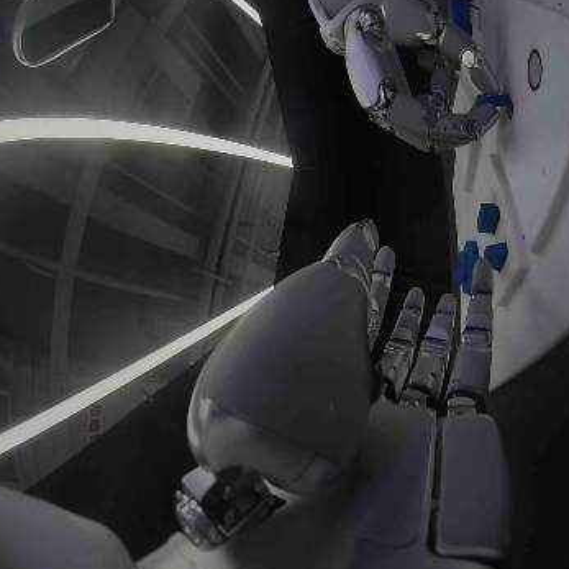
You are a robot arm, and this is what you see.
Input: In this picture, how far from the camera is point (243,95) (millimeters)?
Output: 2531 mm
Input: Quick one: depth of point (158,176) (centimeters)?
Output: 194.6 cm
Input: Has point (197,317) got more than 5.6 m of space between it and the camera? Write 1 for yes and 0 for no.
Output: 0
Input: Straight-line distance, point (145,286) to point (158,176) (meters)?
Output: 0.893 m
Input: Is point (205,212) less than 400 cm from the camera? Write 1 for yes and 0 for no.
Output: 1
